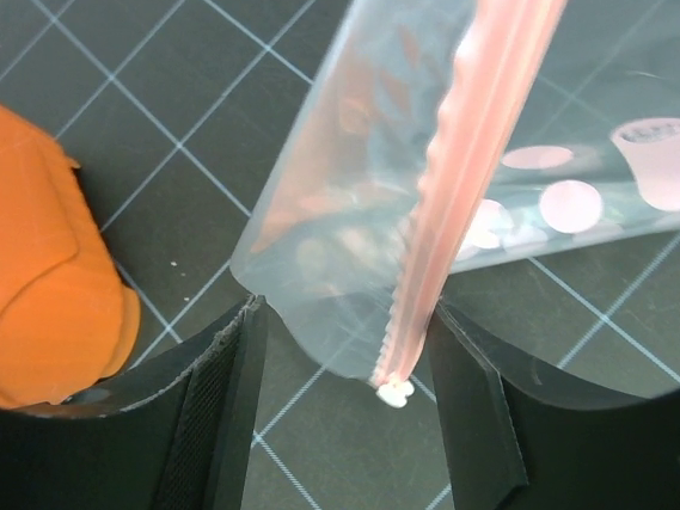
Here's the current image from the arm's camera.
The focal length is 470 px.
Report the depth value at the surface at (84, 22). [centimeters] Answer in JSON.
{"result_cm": 45.5}
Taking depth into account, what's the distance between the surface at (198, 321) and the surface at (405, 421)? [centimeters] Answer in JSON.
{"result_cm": 16.7}
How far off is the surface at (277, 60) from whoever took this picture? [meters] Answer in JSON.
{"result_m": 0.385}
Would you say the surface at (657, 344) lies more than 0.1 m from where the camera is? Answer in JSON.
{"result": true}
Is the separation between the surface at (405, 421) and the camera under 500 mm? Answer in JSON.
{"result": true}
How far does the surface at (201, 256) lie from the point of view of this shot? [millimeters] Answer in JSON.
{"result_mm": 365}
